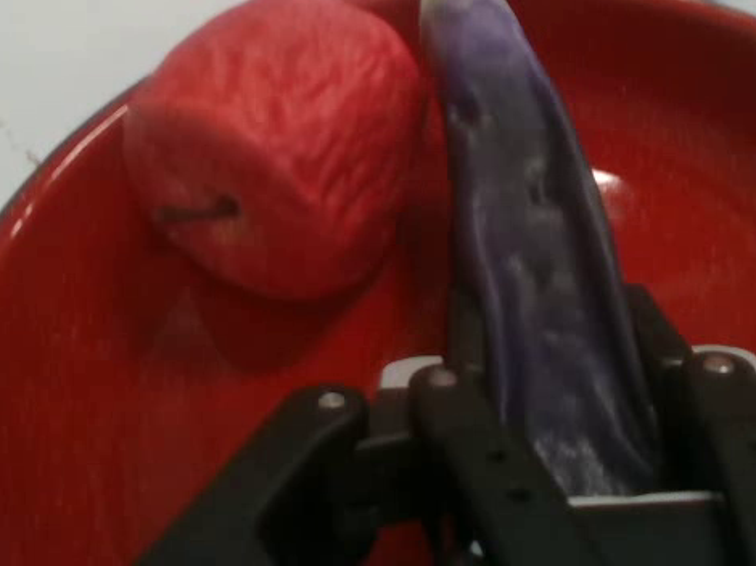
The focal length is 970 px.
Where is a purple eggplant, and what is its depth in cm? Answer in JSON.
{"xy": [533, 230], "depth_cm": 18.6}
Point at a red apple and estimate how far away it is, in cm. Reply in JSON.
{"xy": [275, 139], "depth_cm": 21.4}
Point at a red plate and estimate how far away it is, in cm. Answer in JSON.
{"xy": [31, 423], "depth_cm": 22.1}
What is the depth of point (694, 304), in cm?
24.4
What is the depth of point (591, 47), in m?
0.288
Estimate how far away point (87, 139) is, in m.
0.259
